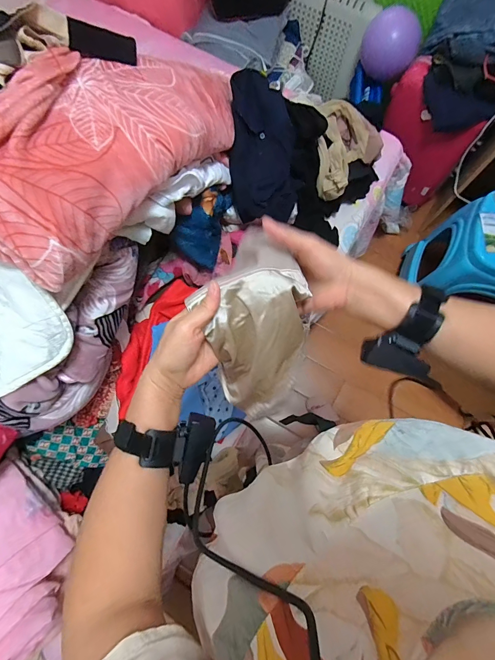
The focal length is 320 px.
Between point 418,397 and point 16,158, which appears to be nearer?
point 16,158

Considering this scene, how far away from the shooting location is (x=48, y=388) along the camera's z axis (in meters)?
0.505

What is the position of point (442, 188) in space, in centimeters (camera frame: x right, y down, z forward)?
(88.3, -64.0, 144.8)

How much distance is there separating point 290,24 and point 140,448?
179.7 cm

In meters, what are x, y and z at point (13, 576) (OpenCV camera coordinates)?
(-0.392, 0.413, 0.553)

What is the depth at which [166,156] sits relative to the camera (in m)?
0.484

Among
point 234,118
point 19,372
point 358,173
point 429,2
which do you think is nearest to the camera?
point 19,372

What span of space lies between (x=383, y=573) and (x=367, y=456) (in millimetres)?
103

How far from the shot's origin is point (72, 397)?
574mm

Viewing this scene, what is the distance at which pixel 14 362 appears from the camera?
18.54 inches

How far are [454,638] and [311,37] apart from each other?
1873mm

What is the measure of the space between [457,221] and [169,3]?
143.4 cm

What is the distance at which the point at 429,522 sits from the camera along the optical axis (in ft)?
0.689

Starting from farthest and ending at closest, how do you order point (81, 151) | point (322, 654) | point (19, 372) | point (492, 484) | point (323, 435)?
point (19, 372)
point (81, 151)
point (323, 435)
point (492, 484)
point (322, 654)

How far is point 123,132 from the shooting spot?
1.445 feet

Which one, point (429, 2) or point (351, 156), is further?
point (429, 2)

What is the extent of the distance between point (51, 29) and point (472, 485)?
716 mm

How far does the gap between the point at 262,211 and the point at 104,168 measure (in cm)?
36.3

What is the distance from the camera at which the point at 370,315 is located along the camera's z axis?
1.164ft

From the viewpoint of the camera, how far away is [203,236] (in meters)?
0.671

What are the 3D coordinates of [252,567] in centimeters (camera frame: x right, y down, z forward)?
(0.3, 16.9, 23.4)

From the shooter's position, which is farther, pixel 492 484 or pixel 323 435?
pixel 323 435

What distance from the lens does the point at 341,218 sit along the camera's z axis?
1.008m
